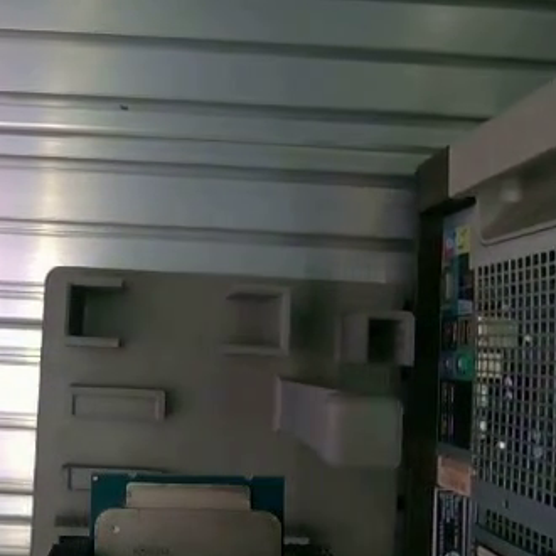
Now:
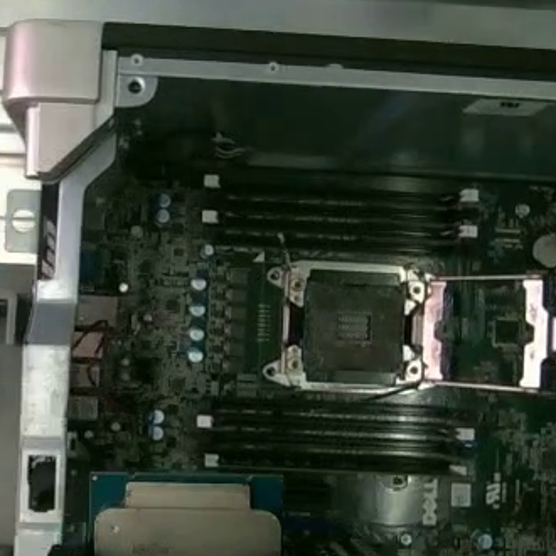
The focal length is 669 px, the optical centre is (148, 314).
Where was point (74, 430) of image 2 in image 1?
[460, 449]
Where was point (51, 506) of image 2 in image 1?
out of view
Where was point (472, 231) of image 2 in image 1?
out of view
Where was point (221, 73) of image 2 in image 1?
out of view
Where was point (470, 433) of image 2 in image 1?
out of view
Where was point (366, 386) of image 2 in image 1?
out of view
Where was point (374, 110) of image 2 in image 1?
out of view
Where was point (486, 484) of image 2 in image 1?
out of view
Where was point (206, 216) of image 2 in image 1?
out of view
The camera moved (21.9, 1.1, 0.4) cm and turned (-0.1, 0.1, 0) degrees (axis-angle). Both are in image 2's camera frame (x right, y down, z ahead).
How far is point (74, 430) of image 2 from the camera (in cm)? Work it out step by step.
Same point in image 1: (460, 449)
Lens distortion: small
Without the rotation = (460, 449) rotated by (0.1, -0.1, 0) degrees = (458, 448)
Parallax in x = 458 - 74 = 384 px
Pixels from centre = 458 - 148 = 310 px
Depth = (focal length * move right - pixels from centre * move ahead) / parallax = (669 * 21.9 - 310 * 0.4) / 384 = (14651.1 - 124) / 384 = 14527.1 / 384 = 37.8 cm
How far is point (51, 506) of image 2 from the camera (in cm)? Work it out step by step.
Same point in image 1: out of view, so can't triangulate
Estimated depth ≈ 23.7 cm
